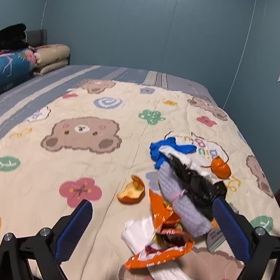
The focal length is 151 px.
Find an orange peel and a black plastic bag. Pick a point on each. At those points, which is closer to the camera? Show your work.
Orange peel: at (132, 192), depth ≈ 27.6 cm
Black plastic bag: at (197, 182), depth ≈ 23.0 cm
Compare the depths: 23.0 < 27.6
Answer: black plastic bag
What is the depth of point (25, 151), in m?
0.289
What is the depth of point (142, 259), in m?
0.153
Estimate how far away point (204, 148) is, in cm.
43.4
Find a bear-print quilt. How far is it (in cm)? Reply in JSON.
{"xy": [54, 167], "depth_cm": 28.4}
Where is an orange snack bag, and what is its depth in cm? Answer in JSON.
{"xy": [164, 246], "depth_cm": 16.6}
